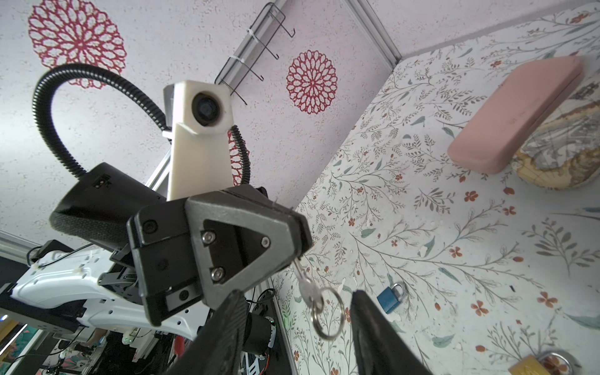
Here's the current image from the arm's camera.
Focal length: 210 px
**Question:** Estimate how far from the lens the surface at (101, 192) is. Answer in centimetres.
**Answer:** 17.1

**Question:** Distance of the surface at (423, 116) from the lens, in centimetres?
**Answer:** 44.8

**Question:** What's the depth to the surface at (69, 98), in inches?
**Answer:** 19.1

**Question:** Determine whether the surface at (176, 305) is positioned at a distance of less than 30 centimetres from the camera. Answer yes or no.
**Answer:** Yes

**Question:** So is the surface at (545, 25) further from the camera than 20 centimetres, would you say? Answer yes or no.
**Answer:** Yes

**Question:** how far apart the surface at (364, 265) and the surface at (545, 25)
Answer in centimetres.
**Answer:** 47.7

